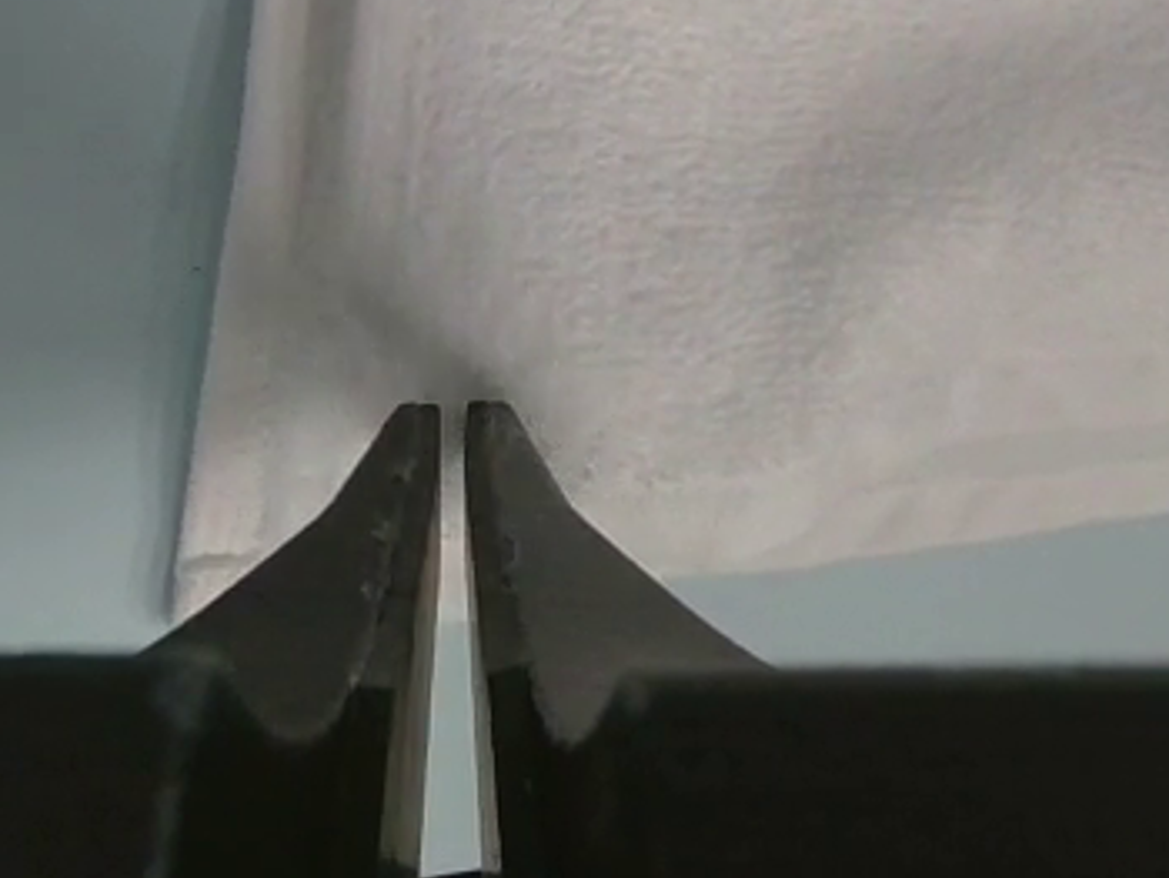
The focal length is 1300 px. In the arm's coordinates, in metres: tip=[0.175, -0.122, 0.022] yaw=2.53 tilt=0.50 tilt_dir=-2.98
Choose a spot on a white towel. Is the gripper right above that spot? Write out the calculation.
White towel: at (886, 68)
Going straight down, the gripper lands at: (403, 355)
Offset right in the picture ≈ 0.066 m
Offset up in the picture ≈ 0.029 m
Picture right, in the arm's axes = (cos(yaw), sin(yaw)) = (cos(2.53), sin(2.53)) = (-0.819, 0.574)
Picture up, in the arm's axes = (-sin(yaw), cos(yaw)) = (-0.574, -0.819)
Move = offset right × picture right + offset up × picture up = 0.066 × (-0.819, 0.574) + 0.029 × (-0.574, -0.819) = (-0.071, 0.014) m
Goal = tip + move = (0.175, -0.122) + (-0.071, 0.014) = (0.104, -0.108) m
Length of the move = √((-0.071)² + 0.014²) = 0.072 m
Lined up (within 0.02 m)? 0.072 ≥ 0.02, so no
